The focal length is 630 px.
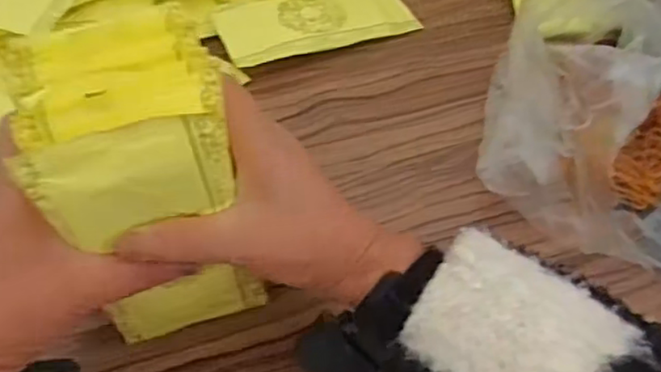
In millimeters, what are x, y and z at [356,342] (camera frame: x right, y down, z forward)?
(13, 81, 332)

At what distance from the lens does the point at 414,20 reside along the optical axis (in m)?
0.576

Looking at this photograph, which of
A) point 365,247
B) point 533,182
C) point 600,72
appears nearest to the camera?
point 365,247

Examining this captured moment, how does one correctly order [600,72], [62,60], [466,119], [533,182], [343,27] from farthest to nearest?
[343,27], [466,119], [533,182], [600,72], [62,60]

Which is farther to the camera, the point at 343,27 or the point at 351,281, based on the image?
the point at 343,27

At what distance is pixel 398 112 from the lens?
51.0 cm

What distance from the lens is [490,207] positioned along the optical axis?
0.440 meters

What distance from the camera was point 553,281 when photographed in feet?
1.025

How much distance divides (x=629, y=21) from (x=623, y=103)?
7.6cm

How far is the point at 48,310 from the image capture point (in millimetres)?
287

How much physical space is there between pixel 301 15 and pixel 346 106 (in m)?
0.106

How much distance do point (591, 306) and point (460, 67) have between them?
0.283 m

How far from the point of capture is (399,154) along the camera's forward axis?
0.480m

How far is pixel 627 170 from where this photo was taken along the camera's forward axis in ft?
1.411

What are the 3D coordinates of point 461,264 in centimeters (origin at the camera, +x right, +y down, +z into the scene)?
(6.2, 3.7, 30.4)

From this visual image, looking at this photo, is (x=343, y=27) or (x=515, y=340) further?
(x=343, y=27)

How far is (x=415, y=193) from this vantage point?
1.497 ft

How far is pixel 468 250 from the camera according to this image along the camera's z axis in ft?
1.026

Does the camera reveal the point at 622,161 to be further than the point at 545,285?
Yes

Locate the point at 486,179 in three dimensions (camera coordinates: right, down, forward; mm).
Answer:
(106, -5, 436)

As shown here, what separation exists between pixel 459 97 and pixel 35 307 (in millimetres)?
357

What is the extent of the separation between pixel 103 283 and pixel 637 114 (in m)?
0.293

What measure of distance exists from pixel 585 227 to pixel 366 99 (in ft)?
0.672
